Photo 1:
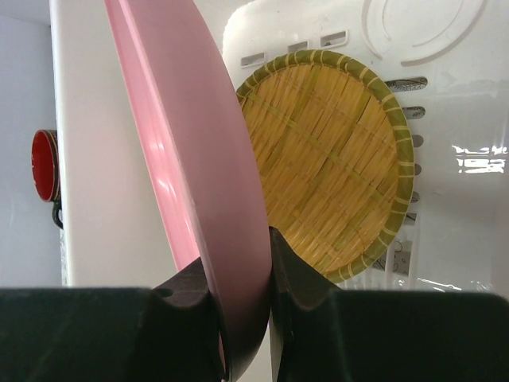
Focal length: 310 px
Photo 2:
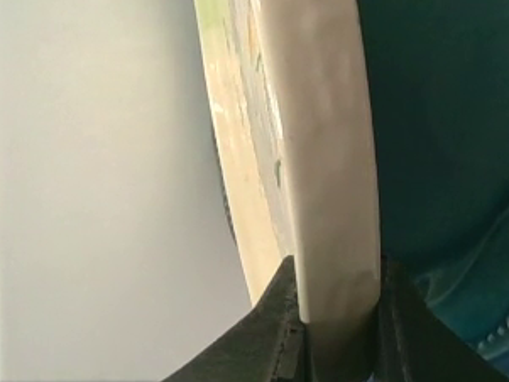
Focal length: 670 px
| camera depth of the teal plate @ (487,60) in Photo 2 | 19.4 cm |
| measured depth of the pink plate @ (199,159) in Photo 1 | 6.9 cm |
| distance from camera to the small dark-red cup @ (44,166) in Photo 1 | 46.8 cm |
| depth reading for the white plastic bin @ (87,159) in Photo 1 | 23.3 cm |
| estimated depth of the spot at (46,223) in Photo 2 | 27.7 cm |
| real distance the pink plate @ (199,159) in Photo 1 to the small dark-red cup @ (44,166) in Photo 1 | 50.4 cm |
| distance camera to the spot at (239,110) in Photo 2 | 25.9 cm |
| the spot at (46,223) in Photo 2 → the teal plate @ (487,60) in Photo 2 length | 18.1 cm |
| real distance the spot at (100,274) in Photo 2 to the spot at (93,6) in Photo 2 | 11.1 cm |
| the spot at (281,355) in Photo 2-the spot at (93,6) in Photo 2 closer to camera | The spot at (281,355) in Photo 2 |
